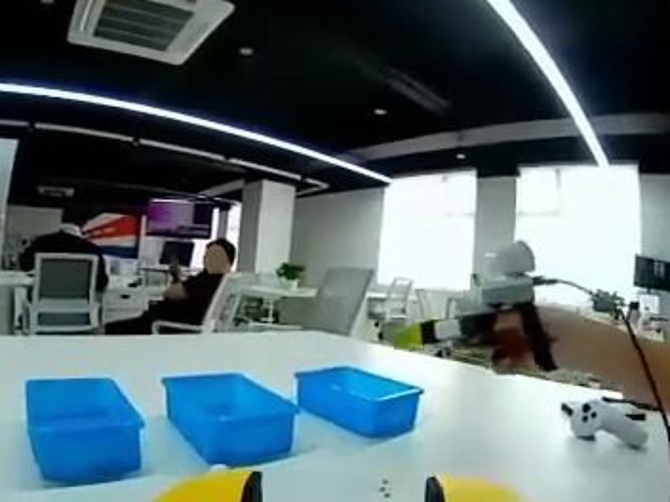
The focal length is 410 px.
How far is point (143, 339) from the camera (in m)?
1.026
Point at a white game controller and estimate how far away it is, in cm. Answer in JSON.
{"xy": [592, 415], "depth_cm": 50.0}
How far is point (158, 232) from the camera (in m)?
3.156
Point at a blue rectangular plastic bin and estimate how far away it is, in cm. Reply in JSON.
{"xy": [364, 402], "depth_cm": 52.0}
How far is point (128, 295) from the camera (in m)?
2.844
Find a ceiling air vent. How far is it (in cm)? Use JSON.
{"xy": [126, 12], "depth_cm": 172.2}
